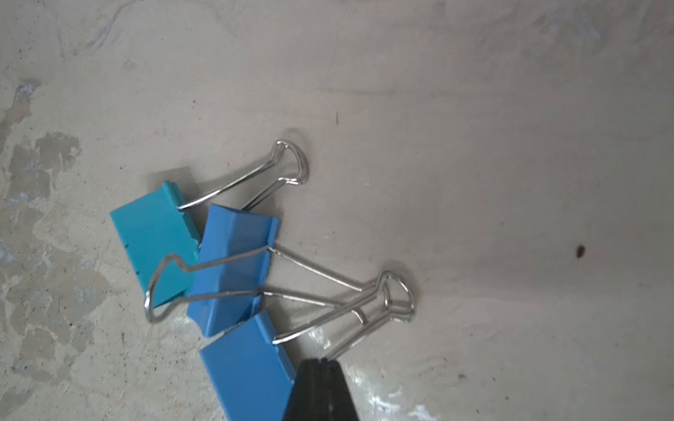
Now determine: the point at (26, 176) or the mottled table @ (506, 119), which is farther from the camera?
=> the point at (26, 176)
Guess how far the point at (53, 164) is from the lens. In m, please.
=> 0.191 metres
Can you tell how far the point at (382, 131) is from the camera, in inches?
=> 6.0 inches
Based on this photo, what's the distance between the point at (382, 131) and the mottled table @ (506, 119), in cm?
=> 5.4 centimetres
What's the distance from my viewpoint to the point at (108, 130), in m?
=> 0.183 metres
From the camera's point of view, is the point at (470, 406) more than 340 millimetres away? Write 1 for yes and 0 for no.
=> 0
